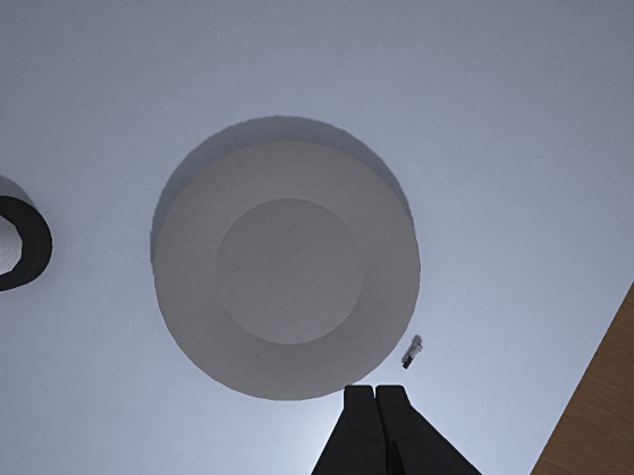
the bolt at (413, 355) depth estimate (mm): 419
the plate at (287, 270) z-depth (mm): 411
3D distance between the bolt at (413, 355) and the plate at (287, 270) (mm): 157
